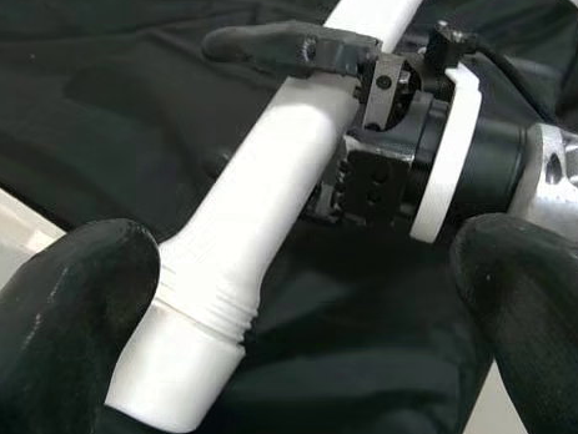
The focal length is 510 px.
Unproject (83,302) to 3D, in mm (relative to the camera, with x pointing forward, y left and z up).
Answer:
(69, 29, -12)

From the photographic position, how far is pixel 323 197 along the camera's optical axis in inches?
8.79

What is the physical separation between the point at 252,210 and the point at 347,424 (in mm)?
93

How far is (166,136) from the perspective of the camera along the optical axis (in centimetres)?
30.8

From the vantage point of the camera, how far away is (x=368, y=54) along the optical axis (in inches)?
7.17

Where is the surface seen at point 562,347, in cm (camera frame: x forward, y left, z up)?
(7.1, -3.7, -1.7)

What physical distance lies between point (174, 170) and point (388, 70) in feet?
0.491

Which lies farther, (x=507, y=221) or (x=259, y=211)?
(x=259, y=211)

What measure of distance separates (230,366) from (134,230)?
4.13 inches

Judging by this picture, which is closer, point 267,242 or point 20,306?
point 20,306

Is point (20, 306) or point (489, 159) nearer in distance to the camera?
point (20, 306)

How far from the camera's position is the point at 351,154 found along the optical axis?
7.37 inches

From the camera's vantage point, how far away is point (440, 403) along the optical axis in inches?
8.25

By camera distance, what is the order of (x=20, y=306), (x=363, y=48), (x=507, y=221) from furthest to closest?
(x=363, y=48), (x=507, y=221), (x=20, y=306)

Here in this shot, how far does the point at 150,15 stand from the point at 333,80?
292 millimetres

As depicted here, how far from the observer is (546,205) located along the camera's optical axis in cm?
17.8

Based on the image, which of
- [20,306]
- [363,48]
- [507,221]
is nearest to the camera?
[20,306]

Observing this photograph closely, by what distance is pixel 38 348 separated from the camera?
0.060 meters

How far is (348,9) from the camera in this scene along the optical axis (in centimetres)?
21.0

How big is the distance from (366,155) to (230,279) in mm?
66

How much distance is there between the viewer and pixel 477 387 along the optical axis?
216 millimetres

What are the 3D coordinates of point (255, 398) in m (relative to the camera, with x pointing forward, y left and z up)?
(0.213, 0.014, -0.075)
